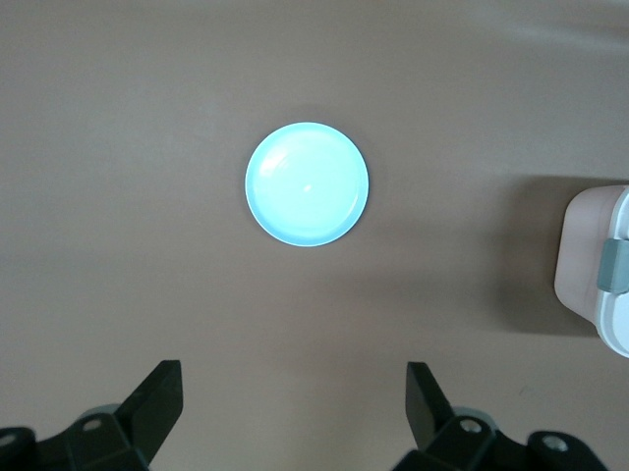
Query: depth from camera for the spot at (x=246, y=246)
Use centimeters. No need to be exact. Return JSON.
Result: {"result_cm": 61}
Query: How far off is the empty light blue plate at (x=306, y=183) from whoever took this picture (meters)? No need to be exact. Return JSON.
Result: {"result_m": 0.59}
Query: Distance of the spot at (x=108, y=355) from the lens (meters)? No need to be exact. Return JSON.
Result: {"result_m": 0.64}
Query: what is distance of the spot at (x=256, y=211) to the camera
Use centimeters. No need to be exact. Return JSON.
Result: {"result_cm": 59}
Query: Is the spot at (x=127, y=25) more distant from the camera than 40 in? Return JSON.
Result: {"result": false}
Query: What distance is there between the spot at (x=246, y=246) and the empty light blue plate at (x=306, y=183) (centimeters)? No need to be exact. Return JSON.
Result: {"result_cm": 14}
